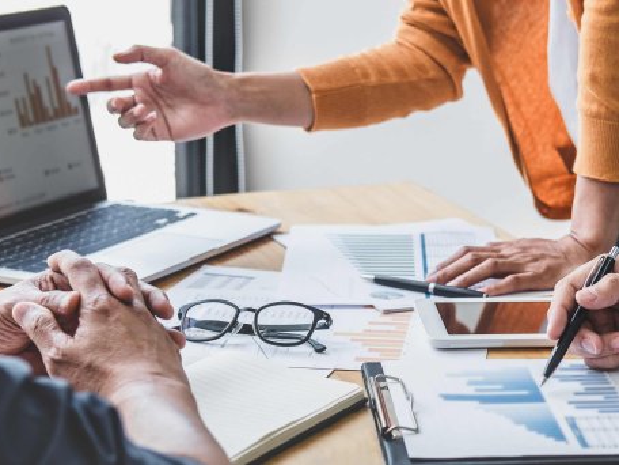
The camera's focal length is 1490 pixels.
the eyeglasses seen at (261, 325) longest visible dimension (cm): 12
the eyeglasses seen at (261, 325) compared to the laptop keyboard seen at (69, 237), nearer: eyeglasses
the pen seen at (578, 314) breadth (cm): 1
